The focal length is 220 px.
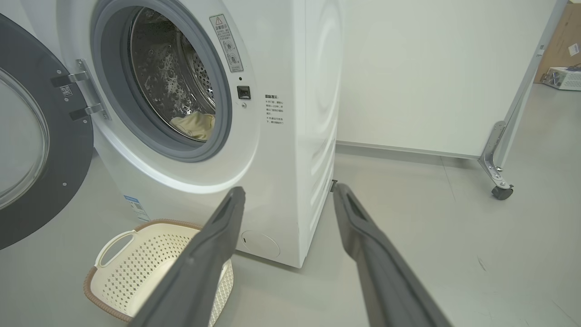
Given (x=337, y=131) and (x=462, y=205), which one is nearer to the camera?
(x=462, y=205)

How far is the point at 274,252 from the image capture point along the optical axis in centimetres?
57.8

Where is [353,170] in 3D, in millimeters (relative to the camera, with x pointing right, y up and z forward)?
(284, -37, 1001)

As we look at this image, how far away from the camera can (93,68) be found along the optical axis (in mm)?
470

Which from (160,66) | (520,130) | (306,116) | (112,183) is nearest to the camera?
(306,116)

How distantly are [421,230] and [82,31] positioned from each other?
996mm

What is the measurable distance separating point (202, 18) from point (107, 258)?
0.790 meters

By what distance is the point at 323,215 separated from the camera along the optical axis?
770mm

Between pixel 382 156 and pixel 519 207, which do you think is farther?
pixel 382 156

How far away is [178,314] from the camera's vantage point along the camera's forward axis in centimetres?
5.4

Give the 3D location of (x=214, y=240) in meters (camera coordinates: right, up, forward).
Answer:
(-0.026, -0.027, 0.077)

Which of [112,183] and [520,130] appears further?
[520,130]

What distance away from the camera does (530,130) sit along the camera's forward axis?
1.244m

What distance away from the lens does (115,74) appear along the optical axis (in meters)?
0.488

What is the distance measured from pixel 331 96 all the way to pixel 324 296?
1.634 ft

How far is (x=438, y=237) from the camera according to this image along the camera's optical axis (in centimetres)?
68.2

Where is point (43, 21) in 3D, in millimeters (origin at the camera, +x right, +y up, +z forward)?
(-491, 283, 415)

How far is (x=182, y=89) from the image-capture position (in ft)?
2.234

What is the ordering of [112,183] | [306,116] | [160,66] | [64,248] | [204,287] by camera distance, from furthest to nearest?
[112,183] → [64,248] → [160,66] → [306,116] → [204,287]

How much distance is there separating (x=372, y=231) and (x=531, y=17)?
1057 millimetres

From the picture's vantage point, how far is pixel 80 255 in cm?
69.0

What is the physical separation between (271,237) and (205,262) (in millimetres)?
500

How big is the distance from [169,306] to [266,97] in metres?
0.324
